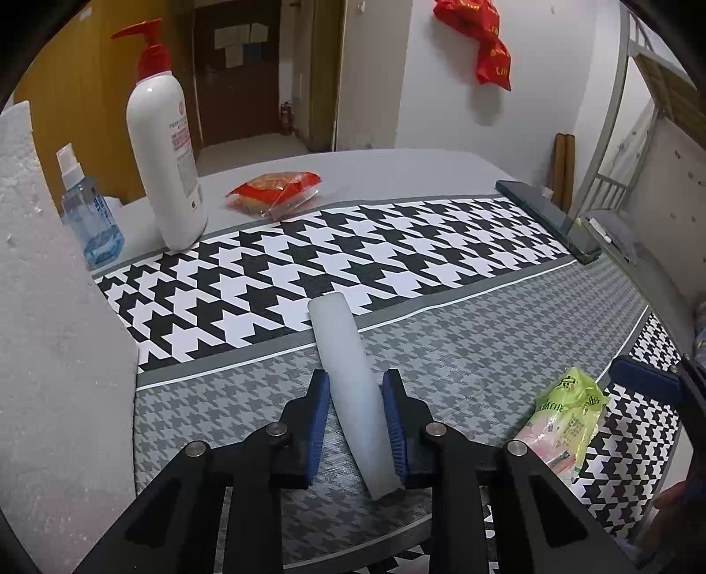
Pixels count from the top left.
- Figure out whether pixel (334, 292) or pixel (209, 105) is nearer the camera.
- pixel (334, 292)
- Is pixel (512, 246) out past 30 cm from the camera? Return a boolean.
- false
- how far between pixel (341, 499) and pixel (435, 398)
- 6.7 cm
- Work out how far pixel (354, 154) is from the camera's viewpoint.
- 33.5 cm
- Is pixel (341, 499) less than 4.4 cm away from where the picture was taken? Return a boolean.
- false
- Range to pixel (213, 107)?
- 231.8 cm
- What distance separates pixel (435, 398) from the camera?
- 12.8 cm
